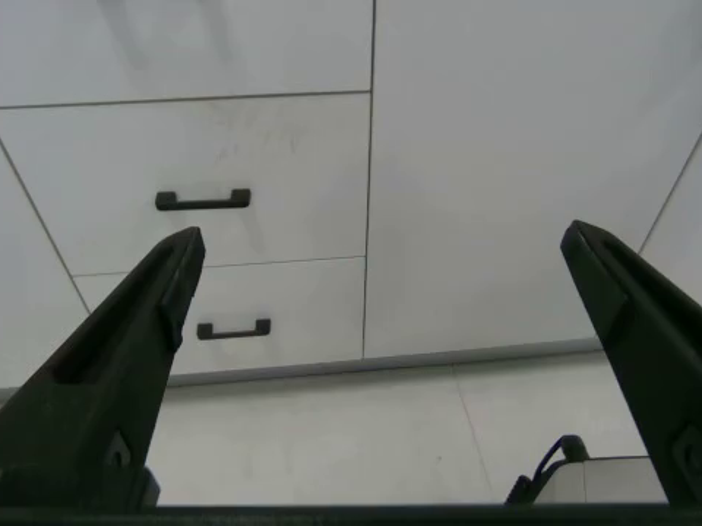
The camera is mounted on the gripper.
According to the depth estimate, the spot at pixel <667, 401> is 88mm from the camera.
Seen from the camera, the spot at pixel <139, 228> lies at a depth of 562mm.
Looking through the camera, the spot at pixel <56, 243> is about 565mm away.
